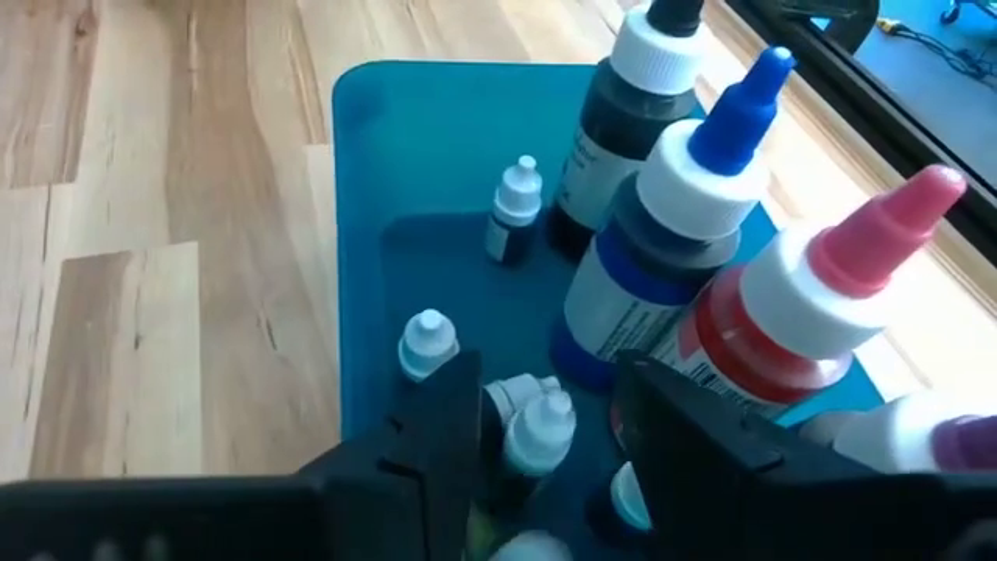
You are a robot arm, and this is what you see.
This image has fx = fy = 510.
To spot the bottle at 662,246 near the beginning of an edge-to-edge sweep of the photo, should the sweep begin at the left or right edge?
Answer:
Right.
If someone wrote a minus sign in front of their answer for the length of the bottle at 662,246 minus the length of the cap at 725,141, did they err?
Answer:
Yes.
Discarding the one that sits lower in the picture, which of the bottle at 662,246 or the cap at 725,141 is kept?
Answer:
The cap.
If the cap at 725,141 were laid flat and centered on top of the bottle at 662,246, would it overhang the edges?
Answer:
No.
